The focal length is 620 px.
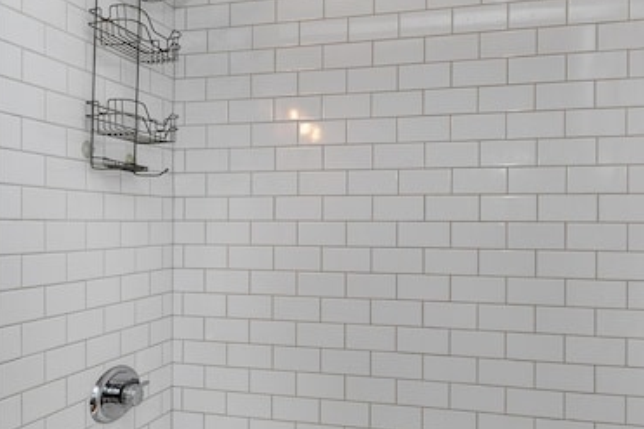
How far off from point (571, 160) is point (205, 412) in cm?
154

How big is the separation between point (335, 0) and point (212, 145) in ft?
2.21

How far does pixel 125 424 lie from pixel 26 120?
3.38ft

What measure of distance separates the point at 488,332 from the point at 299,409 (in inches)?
28.0

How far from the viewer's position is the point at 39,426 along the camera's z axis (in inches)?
64.5

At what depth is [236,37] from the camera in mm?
2265

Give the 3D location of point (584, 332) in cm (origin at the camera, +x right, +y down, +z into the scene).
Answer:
(82, 37, 196)

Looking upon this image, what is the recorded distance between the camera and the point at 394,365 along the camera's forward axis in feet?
6.90

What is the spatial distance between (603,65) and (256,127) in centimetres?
116

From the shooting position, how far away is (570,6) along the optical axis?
6.46ft

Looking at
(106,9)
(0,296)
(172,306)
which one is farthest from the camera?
(172,306)

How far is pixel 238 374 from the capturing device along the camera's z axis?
88.5 inches

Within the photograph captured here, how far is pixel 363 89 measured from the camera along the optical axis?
214 centimetres

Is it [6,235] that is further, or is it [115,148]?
[115,148]

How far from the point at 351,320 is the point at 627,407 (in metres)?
0.90

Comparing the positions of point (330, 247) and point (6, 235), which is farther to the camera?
point (330, 247)

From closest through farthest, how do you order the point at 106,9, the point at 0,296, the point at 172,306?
the point at 0,296, the point at 106,9, the point at 172,306

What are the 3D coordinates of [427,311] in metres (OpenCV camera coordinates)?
(0.35, 0.32, 2.07)

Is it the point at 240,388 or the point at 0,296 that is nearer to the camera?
the point at 0,296

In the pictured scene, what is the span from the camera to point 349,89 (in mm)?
2155

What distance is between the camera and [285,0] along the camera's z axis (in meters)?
2.22

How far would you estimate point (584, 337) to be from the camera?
77.0 inches

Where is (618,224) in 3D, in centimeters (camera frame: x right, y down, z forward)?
(91, 3, 193)
